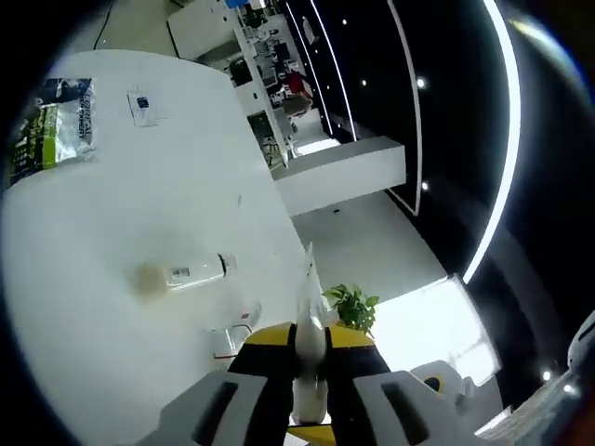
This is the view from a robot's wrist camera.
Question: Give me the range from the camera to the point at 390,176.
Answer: ~108.6 inches

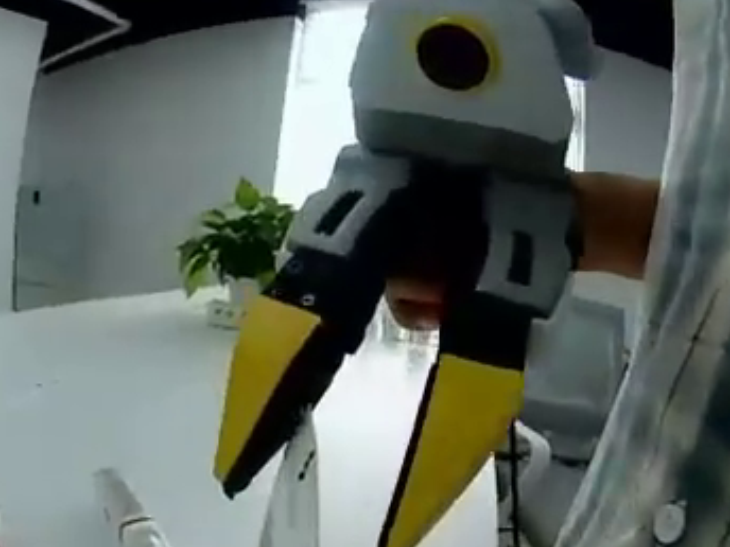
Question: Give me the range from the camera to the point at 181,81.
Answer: ~103.9 inches

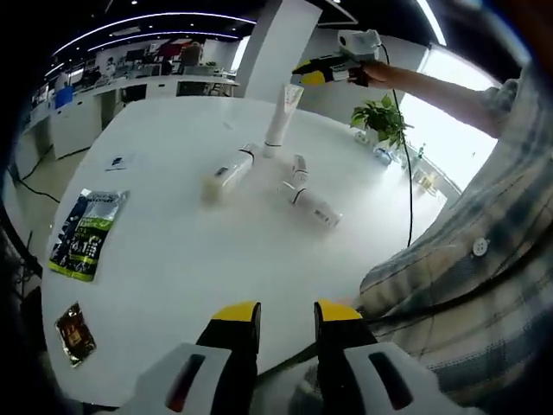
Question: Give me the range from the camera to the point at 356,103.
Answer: ~84.6 inches

